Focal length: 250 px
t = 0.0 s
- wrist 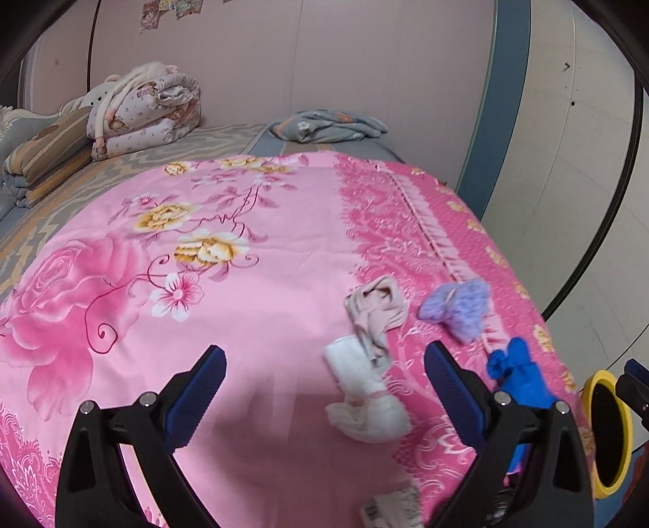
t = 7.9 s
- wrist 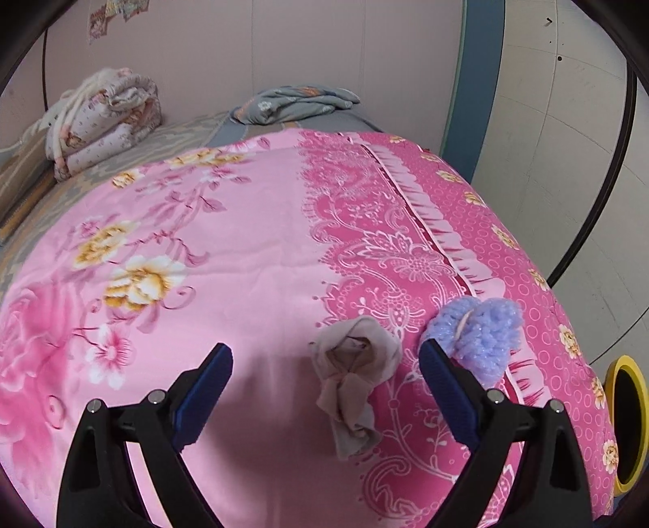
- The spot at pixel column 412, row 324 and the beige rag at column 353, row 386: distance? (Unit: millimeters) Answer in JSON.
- {"result_mm": 85}
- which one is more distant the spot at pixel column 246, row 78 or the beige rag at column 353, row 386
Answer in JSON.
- {"result": "spot at pixel column 246, row 78"}
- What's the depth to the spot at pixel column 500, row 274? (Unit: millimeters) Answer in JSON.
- {"result_mm": 222}
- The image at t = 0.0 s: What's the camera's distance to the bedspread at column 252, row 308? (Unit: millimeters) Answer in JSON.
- {"result_mm": 228}
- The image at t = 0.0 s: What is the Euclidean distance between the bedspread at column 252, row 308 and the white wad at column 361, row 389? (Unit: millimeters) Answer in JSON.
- {"result_mm": 128}
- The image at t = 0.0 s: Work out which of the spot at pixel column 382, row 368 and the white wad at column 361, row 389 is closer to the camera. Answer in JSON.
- {"result": "white wad at column 361, row 389"}
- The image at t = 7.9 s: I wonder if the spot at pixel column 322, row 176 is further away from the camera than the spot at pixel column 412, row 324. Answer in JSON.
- {"result": true}
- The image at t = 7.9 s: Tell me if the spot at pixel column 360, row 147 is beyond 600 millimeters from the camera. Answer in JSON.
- {"result": false}
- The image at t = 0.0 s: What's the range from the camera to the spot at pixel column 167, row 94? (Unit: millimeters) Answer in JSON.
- {"result_mm": 786}
